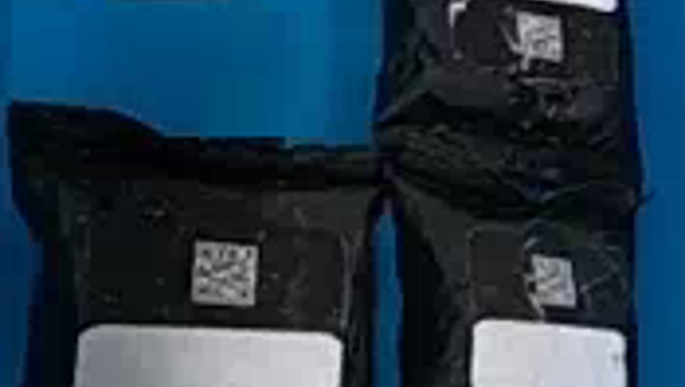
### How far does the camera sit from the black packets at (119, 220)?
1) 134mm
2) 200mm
2) 200mm

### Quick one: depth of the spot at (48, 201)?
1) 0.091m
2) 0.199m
2) 0.199m

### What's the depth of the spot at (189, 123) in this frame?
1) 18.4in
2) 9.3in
2) 9.3in

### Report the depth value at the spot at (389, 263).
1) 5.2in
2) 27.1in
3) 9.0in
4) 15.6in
3) 9.0in

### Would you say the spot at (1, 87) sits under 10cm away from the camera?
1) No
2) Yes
1) No

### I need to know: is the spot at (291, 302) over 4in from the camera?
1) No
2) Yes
2) Yes

